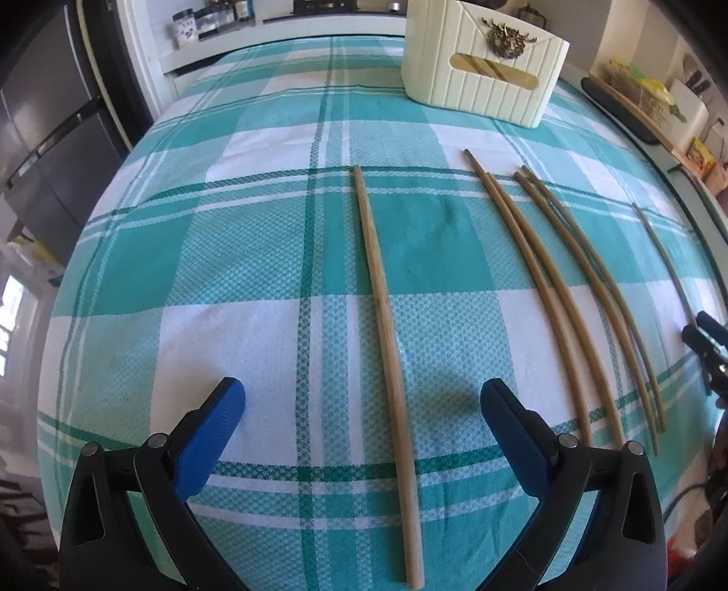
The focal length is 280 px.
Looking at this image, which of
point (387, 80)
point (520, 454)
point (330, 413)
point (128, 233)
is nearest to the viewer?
point (520, 454)

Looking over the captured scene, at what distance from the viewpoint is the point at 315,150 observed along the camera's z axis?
0.604ft

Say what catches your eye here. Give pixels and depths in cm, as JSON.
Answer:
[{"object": "cream ribbed caddy", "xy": [478, 87], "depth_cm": 19.9}, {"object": "checked tablecloth", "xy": [255, 255], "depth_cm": 14.1}]

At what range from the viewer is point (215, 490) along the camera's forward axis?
88 mm

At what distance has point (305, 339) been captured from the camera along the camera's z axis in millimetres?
122

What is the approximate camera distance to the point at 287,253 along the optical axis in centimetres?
14.2

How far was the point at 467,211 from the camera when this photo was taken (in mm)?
161

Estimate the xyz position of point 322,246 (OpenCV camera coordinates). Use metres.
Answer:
(-0.021, -0.029, 0.144)

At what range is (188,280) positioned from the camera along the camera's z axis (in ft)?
0.439

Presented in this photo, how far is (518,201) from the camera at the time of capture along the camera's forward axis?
169mm

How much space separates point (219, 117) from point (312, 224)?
0.687 feet

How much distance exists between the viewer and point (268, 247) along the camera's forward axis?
143mm

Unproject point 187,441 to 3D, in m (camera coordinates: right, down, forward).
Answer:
(-0.052, 0.042, 0.065)

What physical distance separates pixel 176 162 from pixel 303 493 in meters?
0.262

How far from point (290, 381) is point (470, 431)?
0.262 feet

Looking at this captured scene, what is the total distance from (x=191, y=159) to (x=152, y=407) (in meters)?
0.198

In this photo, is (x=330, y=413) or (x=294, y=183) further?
(x=294, y=183)

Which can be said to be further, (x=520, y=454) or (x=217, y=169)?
(x=217, y=169)
